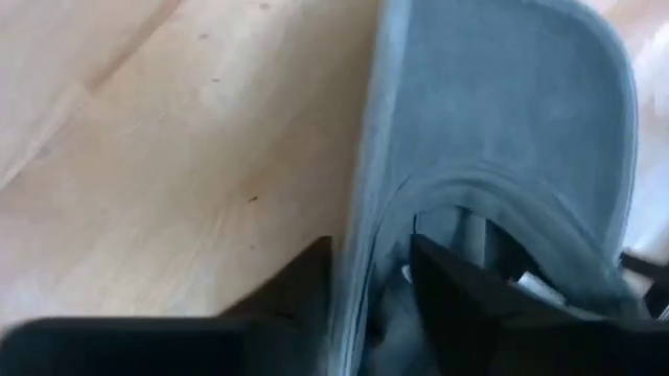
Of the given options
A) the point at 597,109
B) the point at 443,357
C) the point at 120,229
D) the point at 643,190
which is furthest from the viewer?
the point at 643,190

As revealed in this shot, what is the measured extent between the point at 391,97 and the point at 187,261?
0.308 ft

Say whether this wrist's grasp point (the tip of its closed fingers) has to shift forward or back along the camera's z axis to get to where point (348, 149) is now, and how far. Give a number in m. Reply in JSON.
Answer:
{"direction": "forward", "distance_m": 0.025}

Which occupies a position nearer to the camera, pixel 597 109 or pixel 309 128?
pixel 309 128

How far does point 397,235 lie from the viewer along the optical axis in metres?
0.136

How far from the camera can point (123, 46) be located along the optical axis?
0.090m

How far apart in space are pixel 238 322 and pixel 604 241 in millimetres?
185

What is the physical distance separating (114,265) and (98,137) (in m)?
0.041

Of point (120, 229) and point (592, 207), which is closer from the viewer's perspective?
point (120, 229)

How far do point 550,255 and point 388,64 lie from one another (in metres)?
0.123

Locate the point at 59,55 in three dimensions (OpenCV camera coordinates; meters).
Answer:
(-0.070, -0.034, 0.084)

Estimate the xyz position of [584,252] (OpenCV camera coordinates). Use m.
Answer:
(0.120, 0.030, 0.161)

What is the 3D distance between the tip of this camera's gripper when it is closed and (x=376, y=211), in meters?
0.019

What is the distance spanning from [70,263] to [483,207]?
161mm

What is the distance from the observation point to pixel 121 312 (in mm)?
111

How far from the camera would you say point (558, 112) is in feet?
0.483

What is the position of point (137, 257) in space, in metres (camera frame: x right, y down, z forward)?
(-0.064, 0.022, 0.108)

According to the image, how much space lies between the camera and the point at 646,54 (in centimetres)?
21.5

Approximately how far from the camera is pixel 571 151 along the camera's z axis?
0.496ft

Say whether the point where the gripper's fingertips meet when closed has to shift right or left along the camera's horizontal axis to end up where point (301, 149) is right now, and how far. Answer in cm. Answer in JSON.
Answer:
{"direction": "left", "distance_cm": 2.3}

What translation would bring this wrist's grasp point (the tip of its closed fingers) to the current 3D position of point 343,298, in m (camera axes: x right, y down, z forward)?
(-0.008, 0.017, 0.001)

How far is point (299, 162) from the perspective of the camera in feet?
0.413

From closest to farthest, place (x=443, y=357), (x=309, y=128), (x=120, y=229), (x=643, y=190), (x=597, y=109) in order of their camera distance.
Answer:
1. (x=443, y=357)
2. (x=120, y=229)
3. (x=309, y=128)
4. (x=597, y=109)
5. (x=643, y=190)

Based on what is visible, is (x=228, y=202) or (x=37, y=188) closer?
(x=37, y=188)

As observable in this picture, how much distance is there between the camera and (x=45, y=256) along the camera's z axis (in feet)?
0.313

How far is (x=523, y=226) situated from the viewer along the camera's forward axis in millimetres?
162

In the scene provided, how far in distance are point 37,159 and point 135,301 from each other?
0.172ft
